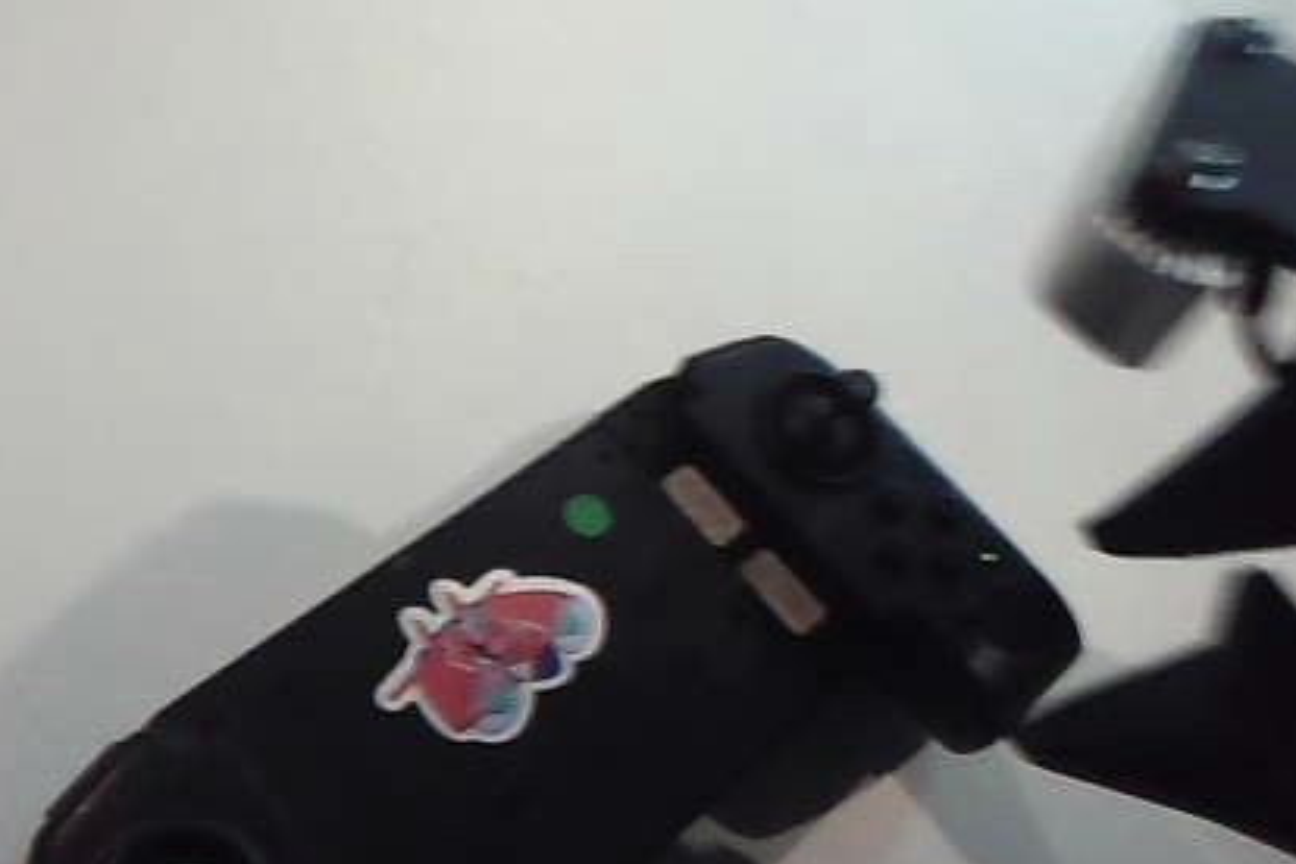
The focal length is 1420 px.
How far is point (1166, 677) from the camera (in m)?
0.274
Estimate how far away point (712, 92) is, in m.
0.416
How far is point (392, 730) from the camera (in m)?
0.278
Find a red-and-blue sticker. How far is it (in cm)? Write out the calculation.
Location: (496, 643)
Edges: (398, 624), (571, 680)
Size in pixels = sqrt((571 - 398)^2 + (680 - 624)^2) = 182 px
Real size ≈ 3.7 cm
Distance from the camera = focal length * real size / size in pixels = 1420 * 3.7 / 182 = 28.9 cm
